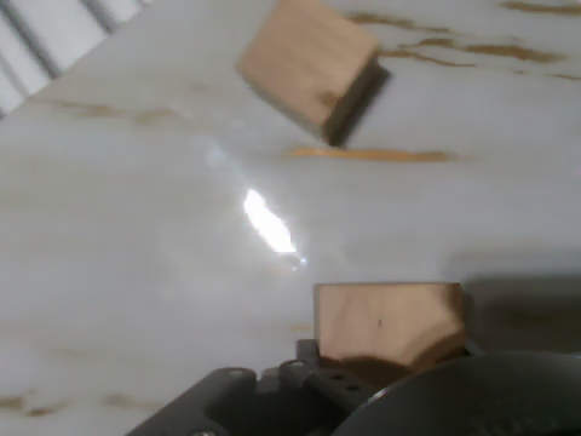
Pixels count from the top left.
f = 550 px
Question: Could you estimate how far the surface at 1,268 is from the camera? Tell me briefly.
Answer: Depth: 31.9 cm.

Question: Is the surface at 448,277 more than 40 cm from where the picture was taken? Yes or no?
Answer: no

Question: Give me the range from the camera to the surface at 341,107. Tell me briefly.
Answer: Close to 26.8 cm.

